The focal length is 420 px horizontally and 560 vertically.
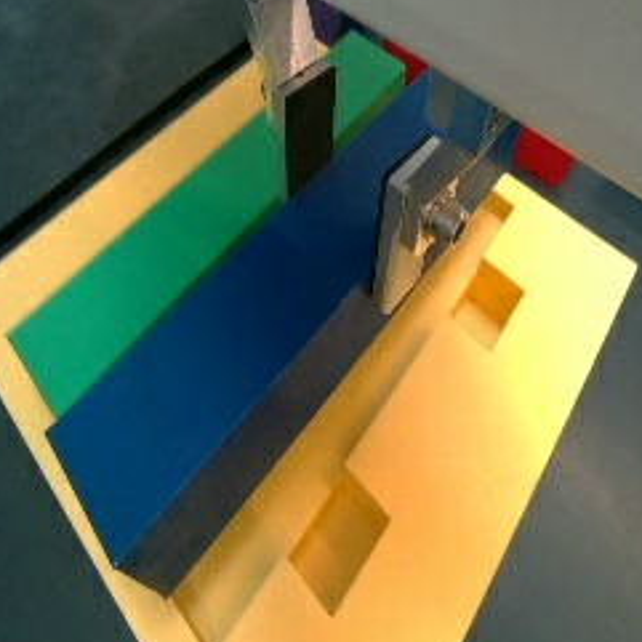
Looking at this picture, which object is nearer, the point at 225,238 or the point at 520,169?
the point at 225,238

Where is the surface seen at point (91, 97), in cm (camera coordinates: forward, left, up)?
(28.9, 16.0, 11.8)

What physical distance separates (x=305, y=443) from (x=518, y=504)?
0.272ft

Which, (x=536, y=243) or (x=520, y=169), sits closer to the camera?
(x=536, y=243)

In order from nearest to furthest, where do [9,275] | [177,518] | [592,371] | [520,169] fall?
[177,518]
[9,275]
[592,371]
[520,169]

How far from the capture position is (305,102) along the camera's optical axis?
5.14 inches

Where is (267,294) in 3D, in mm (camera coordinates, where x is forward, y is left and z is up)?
(125, 16, 6)

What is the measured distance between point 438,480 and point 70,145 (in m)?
0.29

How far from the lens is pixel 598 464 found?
0.699 ft

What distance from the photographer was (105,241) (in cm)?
20.4

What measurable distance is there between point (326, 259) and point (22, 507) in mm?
186

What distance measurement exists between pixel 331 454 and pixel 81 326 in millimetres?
102

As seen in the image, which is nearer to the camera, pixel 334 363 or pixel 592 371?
pixel 334 363

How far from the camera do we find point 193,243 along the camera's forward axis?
16.8 cm

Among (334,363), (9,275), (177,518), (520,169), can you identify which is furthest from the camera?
(520,169)

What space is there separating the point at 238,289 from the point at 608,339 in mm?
227

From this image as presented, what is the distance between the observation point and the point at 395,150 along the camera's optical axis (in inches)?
6.11

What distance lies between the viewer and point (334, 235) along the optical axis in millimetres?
136

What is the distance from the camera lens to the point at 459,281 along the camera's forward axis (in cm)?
20.6

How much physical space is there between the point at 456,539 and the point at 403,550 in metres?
0.02

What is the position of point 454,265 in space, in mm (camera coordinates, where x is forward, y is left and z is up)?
(210, -67, 21)

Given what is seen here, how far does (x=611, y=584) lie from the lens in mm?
191

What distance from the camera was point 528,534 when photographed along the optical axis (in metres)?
0.20
